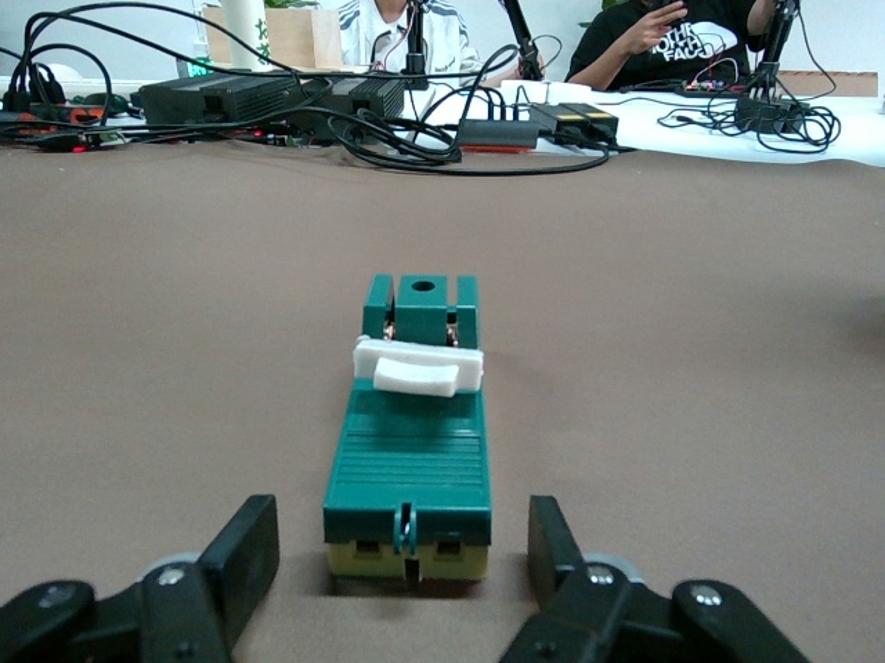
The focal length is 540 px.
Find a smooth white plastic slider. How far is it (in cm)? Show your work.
Pixel: (401, 366)
Opposite edges: (354, 360), (482, 376)
Size in pixels = sqrt((482 - 354)**2 + (376 - 360)**2) = 129 px
Actual size ~ 3.8 cm
Distance from the camera = focal length * actual size / size in pixels = 540 * 3.8 / 129 = 15.9 cm
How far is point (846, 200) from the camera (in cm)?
45.7
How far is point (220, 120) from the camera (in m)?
0.651
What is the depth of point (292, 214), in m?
0.410
